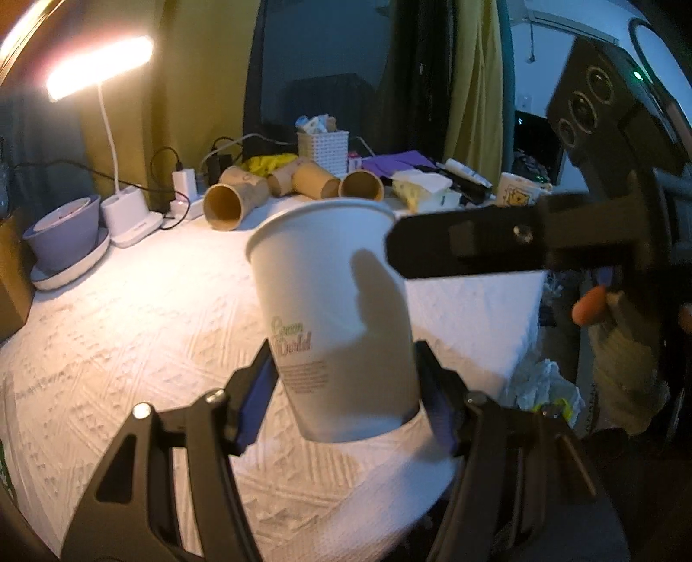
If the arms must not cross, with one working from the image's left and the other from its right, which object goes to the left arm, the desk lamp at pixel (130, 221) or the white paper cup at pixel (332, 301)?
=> the desk lamp
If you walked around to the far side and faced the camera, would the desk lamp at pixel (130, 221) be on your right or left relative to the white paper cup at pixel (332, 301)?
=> right
